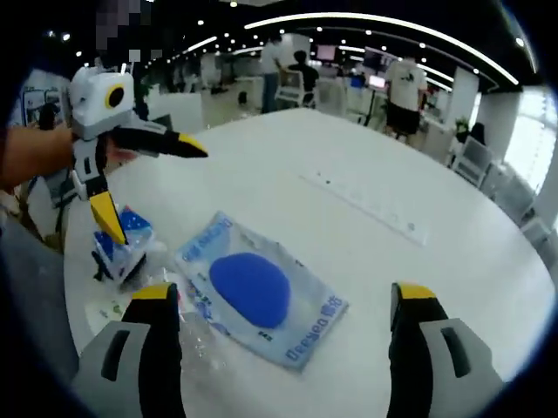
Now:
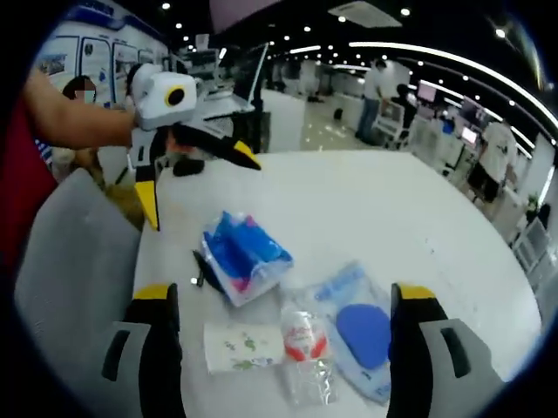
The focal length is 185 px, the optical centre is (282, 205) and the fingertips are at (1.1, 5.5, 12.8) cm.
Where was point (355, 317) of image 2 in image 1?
[229, 269]
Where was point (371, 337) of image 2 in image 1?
[257, 291]
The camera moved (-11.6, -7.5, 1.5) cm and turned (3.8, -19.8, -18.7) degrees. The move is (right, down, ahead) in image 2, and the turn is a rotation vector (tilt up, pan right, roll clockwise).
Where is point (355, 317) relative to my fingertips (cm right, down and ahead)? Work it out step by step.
In image 1: (229, 269)
Lens distortion: too large to triangulate
Depth ≈ 20.9 cm
Right of the camera ≈ 10.1 cm
Down from the camera ≈ 15.6 cm
Offset = (right, down, depth) - fingertips = (10.1, 15.6, 20.9) - (1.1, 5.5, 12.8) = (9.0, 10.1, 8.1) cm
If I closed now, would that point be between the fingertips? no
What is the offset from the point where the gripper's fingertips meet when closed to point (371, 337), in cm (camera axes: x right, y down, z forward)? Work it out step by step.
In image 1: (257, 291)
Lens distortion: too large to triangulate
Depth ≈ 18.2 cm
Right of the camera ≈ 12.1 cm
Down from the camera ≈ 17.9 cm
Offset = (right, down, depth) - fingertips = (12.1, 17.9, 18.2) - (1.1, 5.5, 12.8) = (11.0, 12.4, 5.4) cm
If I closed now, would that point be between the fingertips? no
